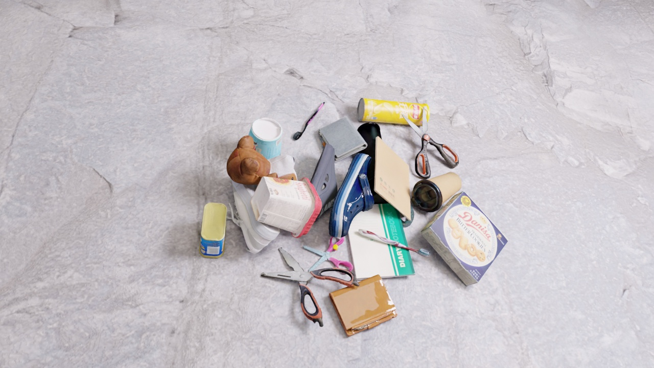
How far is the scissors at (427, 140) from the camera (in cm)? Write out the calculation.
Edges: (405, 114), (422, 178)
Physical size across the line of sight: about 19.3 cm
Size in the image = sqrt((422 - 405)^2 + (178 - 114)^2) = 66 px
Focal length: about 470 px
Depth = focal length * physical size / size in the image = 470 * 19.3 / 66 = 137.4 cm
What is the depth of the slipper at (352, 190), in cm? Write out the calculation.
Edges: (370, 156), (333, 237)
Physical size across the line of sight: about 22.2 cm
Size in the image = sqrt((370 - 333)^2 + (237 - 156)^2) = 89 px
Depth = focal length * physical size / size in the image = 470 * 22.2 / 89 = 117.2 cm
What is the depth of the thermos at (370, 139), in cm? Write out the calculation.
Edges: (367, 122), (378, 203)
Physical size across the line of sight: about 22.7 cm
Size in the image = sqrt((378 - 367)^2 + (203 - 122)^2) = 82 px
Depth = focal length * physical size / size in the image = 470 * 22.7 / 82 = 130.1 cm
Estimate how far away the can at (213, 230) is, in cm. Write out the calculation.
Edges: (215, 203), (210, 258)
Physical size across the line of sight: about 12.5 cm
Size in the image = sqrt((215 - 210)^2 + (258 - 203)^2) = 55 px
Depth = focal length * physical size / size in the image = 470 * 12.5 / 55 = 106.8 cm
